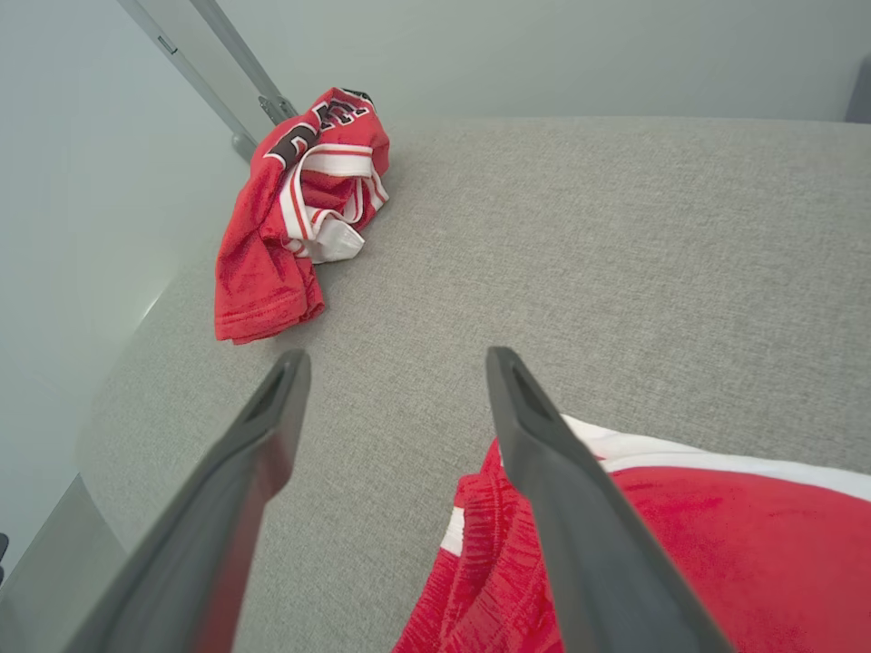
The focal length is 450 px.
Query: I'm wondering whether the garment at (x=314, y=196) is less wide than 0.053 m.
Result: no
